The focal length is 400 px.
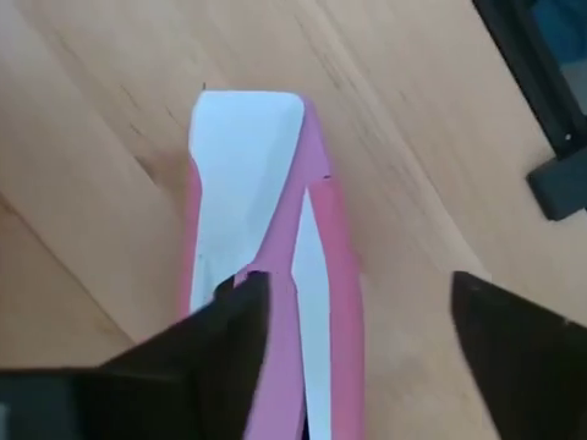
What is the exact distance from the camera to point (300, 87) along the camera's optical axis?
0.160 meters

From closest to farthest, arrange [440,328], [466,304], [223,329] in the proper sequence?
1. [223,329]
2. [466,304]
3. [440,328]

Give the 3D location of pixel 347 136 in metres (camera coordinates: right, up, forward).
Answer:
(0.023, 0.035, 0.163)

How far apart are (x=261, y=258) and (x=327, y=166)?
0.037 m

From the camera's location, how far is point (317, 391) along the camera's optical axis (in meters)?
0.136

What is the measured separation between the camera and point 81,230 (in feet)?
0.516

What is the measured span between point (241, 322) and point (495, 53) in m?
0.162

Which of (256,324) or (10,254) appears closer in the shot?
(256,324)

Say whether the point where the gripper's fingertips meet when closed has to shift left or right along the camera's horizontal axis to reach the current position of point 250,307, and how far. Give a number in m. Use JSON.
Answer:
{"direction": "left", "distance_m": 0.029}

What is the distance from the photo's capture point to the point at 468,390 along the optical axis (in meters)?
0.176

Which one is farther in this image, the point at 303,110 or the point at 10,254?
the point at 10,254

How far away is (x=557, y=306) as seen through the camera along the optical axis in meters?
0.177

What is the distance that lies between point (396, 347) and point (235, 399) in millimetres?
112

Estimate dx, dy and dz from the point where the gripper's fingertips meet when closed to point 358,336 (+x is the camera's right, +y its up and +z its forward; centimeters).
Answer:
(0.3, -2.1, 3.1)

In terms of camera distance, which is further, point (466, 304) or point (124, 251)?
point (124, 251)

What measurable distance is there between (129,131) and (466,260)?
0.490ft

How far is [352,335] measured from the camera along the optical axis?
13.8 cm

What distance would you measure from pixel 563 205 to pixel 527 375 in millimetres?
129

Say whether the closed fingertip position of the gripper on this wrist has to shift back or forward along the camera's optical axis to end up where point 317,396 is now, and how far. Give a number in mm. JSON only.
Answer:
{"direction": "forward", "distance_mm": 28}

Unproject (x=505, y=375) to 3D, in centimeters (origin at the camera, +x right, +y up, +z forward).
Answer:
(4.3, -3.2, 7.6)

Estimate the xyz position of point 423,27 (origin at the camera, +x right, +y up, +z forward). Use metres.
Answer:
(0.055, 0.081, 0.163)

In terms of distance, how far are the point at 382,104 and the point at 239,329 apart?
12.0 cm

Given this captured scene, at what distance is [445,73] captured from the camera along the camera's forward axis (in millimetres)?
165

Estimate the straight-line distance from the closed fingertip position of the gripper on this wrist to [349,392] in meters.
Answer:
0.051

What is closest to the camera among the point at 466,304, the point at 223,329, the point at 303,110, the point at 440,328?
the point at 223,329

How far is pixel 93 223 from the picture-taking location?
0.158 m

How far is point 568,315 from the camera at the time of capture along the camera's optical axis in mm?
177
